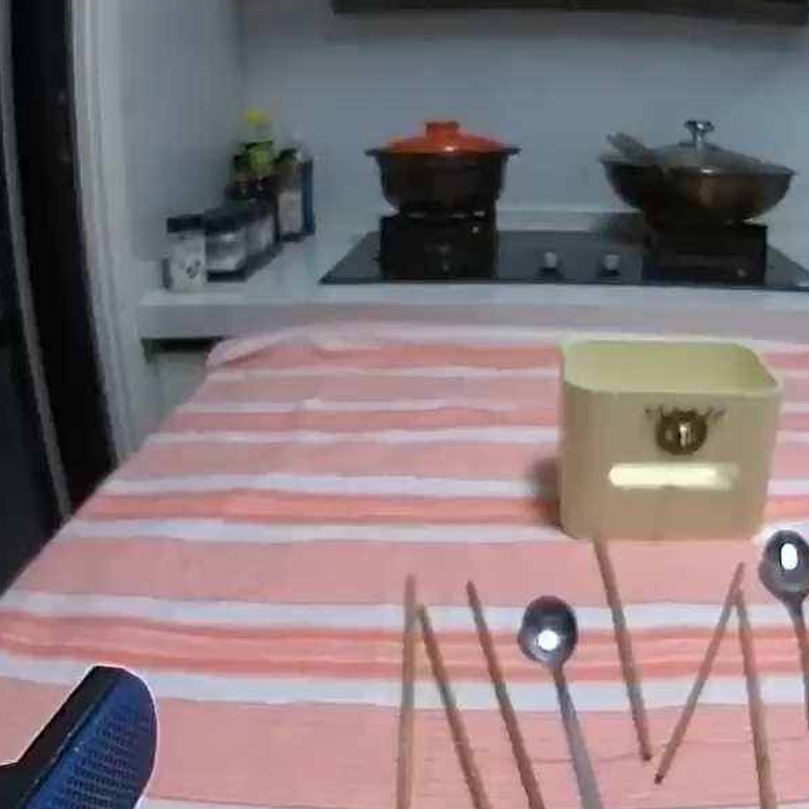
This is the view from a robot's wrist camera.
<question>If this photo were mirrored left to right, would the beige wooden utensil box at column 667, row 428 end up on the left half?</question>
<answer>yes</answer>
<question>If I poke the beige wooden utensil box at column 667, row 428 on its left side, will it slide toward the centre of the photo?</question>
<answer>no</answer>
